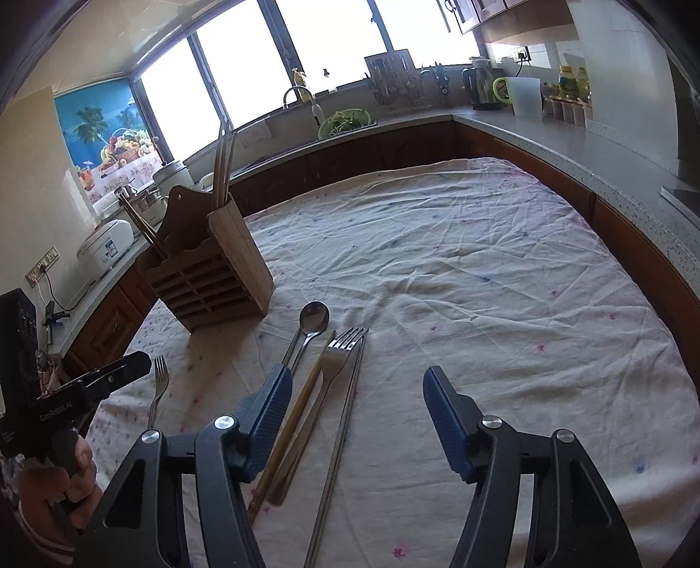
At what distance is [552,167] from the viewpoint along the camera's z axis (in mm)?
361

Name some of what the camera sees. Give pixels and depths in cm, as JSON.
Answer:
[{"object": "tablecloth", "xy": [481, 271], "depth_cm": 25.5}, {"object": "wooden chopstick", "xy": [306, 393], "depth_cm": 21.4}, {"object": "spoon", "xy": [314, 317], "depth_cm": 26.8}, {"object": "lone fork", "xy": [160, 380], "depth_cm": 27.9}, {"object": "slatted wooden utensil holder", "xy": [206, 271], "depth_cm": 26.9}]

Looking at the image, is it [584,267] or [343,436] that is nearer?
[343,436]

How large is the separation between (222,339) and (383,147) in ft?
3.620

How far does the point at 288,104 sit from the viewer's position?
1370mm

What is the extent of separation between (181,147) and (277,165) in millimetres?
1412

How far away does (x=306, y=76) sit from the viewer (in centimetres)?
127.8

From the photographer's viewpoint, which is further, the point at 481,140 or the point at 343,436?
the point at 481,140

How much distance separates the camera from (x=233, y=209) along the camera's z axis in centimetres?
27.7

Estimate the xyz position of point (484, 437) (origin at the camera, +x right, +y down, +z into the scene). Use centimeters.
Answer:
(3.9, 4.2, 6.8)

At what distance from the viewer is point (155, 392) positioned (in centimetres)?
26.7

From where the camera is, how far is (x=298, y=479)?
159 millimetres

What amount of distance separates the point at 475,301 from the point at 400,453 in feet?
0.489

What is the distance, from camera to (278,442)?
185 mm

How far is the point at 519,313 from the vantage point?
204mm

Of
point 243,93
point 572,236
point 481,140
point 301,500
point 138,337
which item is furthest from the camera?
point 243,93

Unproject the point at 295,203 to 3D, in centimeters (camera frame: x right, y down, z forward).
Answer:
(-12.9, -20.6, 54.2)

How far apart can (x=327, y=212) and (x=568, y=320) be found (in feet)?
1.397
